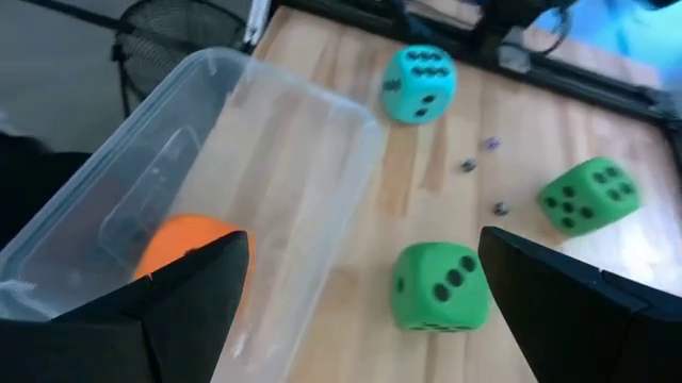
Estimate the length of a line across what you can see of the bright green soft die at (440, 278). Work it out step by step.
True size ≈ 8.4 cm
Endpoints: (440, 243), (440, 331)
Size in the image = 331 − 243 = 88 px
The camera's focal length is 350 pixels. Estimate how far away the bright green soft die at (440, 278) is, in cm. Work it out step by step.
Depth = focal length × true size ÷ size in the image = 350 × 8.4 ÷ 88 = 33.4 cm
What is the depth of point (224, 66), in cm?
32.1
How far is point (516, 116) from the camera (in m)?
0.573
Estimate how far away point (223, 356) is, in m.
0.333
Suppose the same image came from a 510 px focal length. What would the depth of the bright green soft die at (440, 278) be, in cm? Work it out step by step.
Depth = focal length × true size ÷ size in the image = 510 × 8.4 ÷ 88 = 48.7 cm
